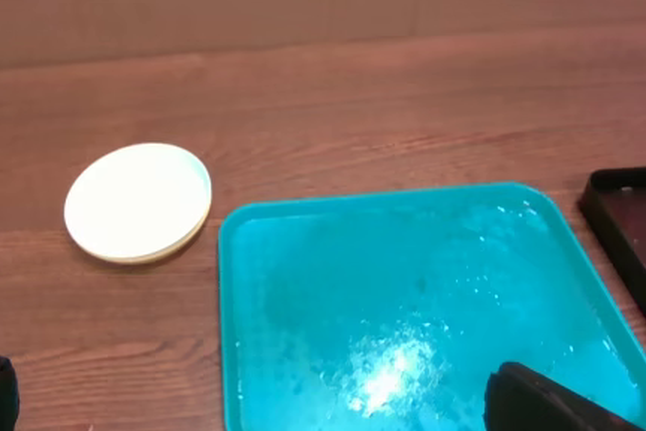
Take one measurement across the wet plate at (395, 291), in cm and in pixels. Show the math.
Actual span ≈ 41.3 cm
Opposite edges: (223, 341), (616, 309)
Span in pixels = √((616 − 223)² + (341 − 309)²) = 394 px
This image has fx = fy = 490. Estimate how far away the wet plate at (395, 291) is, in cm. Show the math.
Depth = focal length × actual span ÷ span in pixels = 490 × 41.3 ÷ 394 = 51.4 cm
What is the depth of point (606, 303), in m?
0.51
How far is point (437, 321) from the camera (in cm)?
51.7
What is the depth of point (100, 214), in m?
0.62
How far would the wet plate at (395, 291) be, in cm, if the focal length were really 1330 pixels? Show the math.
Depth = focal length × actual span ÷ span in pixels = 1330 × 41.3 ÷ 394 = 139.4 cm
